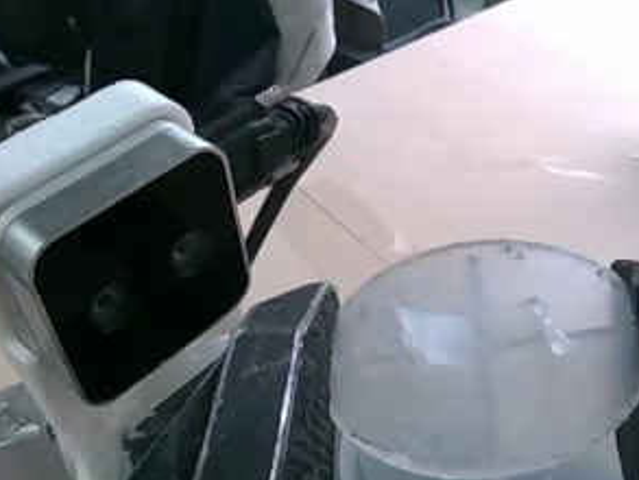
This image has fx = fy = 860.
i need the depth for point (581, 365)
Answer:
3.3 inches
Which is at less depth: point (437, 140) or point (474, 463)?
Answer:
point (474, 463)
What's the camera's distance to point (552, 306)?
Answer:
3.6 inches
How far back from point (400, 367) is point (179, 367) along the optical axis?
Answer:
3.2 inches
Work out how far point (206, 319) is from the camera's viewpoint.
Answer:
6.7 inches
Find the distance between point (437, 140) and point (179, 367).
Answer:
16.7 inches
